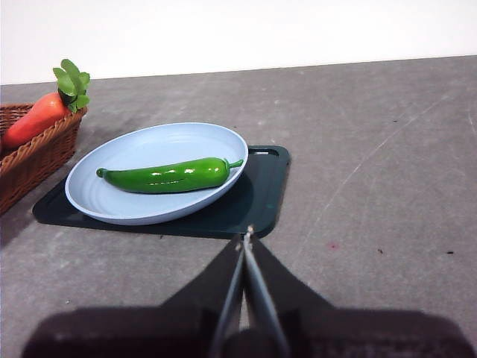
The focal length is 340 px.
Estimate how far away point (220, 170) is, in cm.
34.8
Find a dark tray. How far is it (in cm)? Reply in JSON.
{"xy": [252, 201], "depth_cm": 34.3}
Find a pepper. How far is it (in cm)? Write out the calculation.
Pixel: (203, 173)
Opposite edges: (109, 183), (229, 171)
Size in pixels = sqrt((229 - 109)^2 + (183 - 171)^2) = 121 px
Real size: about 13.4 cm
Depth = focal length * real size / size in pixels = 340 * 13.4 / 121 = 37.7 cm
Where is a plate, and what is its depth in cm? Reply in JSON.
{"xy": [165, 145], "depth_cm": 44.5}
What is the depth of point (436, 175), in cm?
34.6
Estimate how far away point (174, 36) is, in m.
0.72
